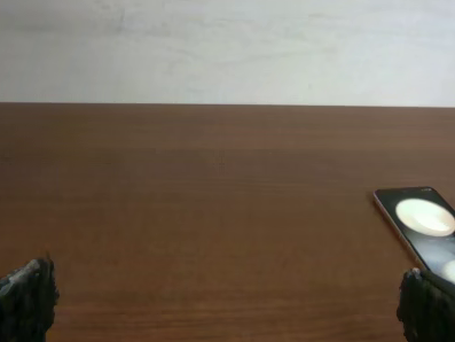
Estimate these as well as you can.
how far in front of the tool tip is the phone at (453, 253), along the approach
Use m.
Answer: It's 0.192 m.
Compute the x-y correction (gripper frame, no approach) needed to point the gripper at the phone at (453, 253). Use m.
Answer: Shift 0.198 m right and 0.156 m down.
